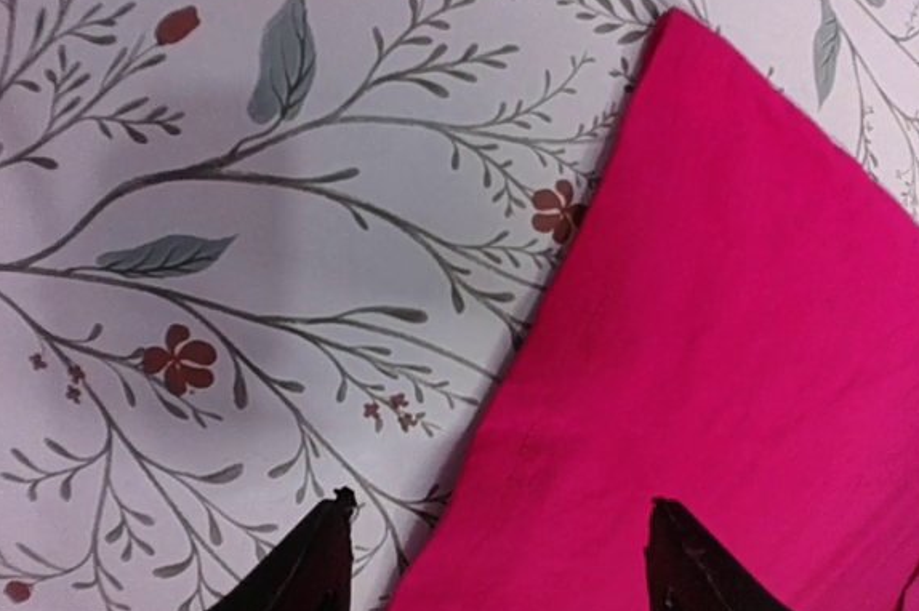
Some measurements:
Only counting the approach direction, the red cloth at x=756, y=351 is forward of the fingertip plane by 6.4 centimetres.
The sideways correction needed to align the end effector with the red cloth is 7.9 centimetres right.
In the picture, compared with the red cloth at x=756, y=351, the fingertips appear lower.
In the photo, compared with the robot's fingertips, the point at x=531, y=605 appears lower.
